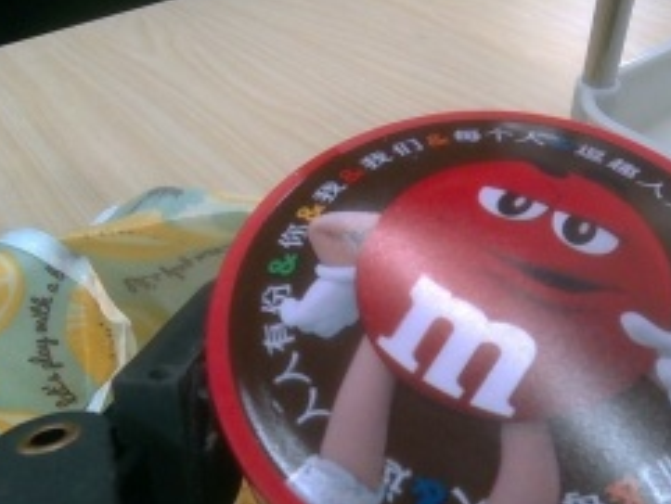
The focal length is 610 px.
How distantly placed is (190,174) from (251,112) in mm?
64

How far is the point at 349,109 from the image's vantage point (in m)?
0.358

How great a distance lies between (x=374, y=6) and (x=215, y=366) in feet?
1.491

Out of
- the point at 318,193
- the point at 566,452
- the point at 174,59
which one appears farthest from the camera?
the point at 174,59

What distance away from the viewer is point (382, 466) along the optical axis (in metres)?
0.061

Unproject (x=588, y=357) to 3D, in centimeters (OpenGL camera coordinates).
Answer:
(2.9, -1.2, -6.5)

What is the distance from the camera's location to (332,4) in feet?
1.579

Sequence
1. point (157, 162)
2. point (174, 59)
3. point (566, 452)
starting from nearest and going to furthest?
point (566, 452), point (157, 162), point (174, 59)

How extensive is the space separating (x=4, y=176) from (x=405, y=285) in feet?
1.042

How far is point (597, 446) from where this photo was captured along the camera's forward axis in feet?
0.194

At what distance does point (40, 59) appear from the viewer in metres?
0.435

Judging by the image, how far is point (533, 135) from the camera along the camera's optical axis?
0.089 meters

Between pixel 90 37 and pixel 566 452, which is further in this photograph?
pixel 90 37

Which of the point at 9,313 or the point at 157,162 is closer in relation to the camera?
the point at 9,313

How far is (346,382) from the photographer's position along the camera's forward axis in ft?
0.219

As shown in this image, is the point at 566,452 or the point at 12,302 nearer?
the point at 566,452

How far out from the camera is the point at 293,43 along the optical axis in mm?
434

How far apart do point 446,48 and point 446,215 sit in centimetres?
36.4

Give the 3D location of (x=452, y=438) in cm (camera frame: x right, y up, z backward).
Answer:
(1.2, -1.9, -6.1)

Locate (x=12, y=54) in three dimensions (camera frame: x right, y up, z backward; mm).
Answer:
(-216, 134, -445)

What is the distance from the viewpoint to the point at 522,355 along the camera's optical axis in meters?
0.066
